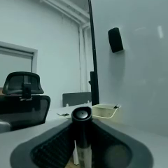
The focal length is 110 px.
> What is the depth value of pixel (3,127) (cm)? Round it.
14 cm
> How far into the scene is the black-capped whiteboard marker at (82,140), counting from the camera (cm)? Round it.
10 cm
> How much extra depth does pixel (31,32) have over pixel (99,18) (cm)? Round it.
114 cm
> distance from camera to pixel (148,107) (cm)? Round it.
36 cm
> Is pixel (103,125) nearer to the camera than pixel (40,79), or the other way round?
Pixel (103,125)
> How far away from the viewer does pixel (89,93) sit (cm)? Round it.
249 cm
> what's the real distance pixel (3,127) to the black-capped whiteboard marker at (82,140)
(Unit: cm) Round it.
13 cm
